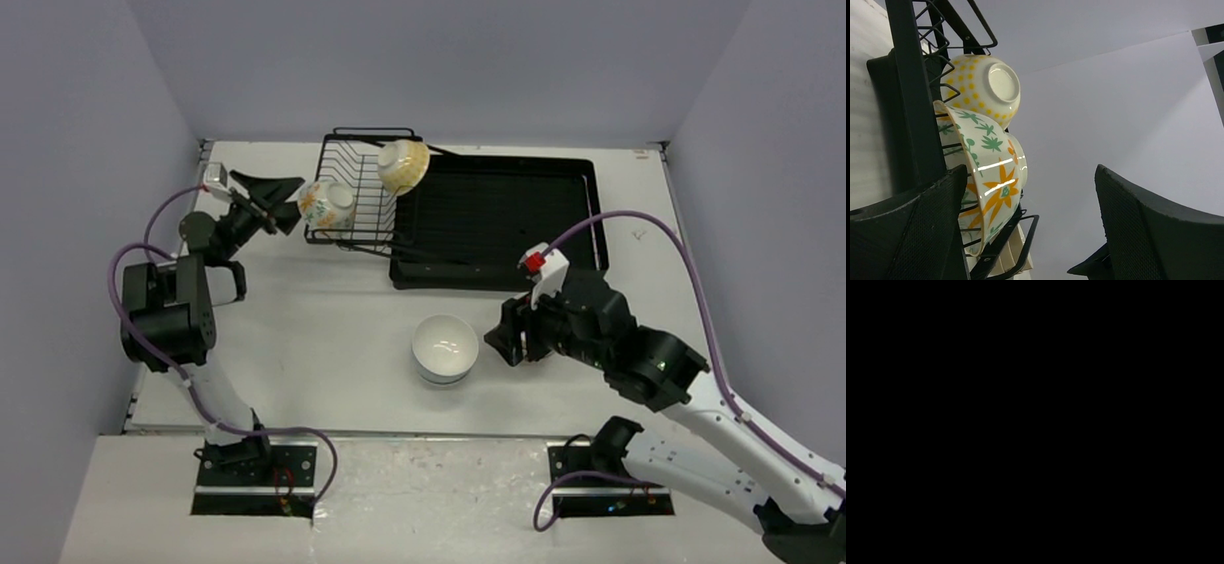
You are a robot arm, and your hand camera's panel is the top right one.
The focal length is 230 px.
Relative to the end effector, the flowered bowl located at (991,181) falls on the left.
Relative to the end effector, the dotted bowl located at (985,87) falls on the left.
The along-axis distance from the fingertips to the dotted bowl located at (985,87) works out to 150 millimeters.
